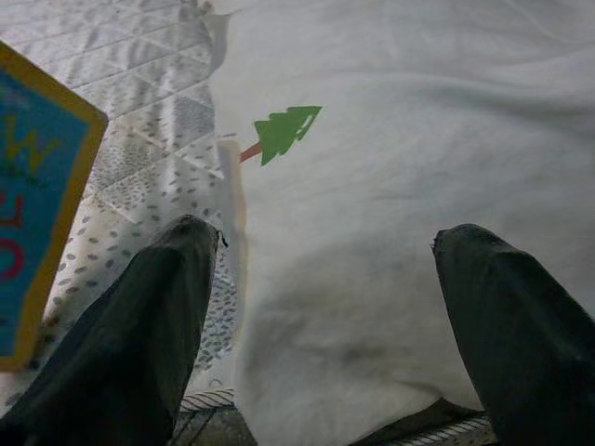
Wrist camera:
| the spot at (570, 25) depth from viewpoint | 20.6 centimetres |
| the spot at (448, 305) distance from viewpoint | 9.8 centimetres |
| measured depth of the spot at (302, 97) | 23.6 centimetres |
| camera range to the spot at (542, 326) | 6.3 centimetres |
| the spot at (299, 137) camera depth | 22.1 centimetres |
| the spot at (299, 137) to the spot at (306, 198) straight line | 4.1 centimetres |
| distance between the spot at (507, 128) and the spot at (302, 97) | 11.7 centimetres |
